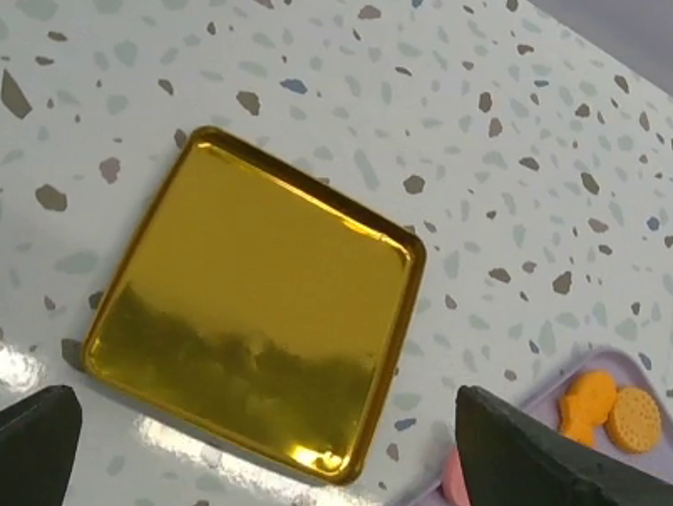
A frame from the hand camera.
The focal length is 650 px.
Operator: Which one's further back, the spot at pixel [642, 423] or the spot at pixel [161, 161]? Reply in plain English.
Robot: The spot at pixel [642, 423] lies farther out.
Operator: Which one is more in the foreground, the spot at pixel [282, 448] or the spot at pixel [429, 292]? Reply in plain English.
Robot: The spot at pixel [282, 448], by the look of it.
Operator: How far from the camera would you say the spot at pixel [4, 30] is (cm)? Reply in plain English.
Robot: That's 38.5 centimetres.
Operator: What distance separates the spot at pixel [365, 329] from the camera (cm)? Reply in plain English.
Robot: Estimated at 41.4 centimetres.
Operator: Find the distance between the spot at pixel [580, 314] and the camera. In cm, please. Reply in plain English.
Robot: 50.1 centimetres or so.
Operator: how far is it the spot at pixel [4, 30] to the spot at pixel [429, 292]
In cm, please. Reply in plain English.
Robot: I'd say 31.4 centimetres.
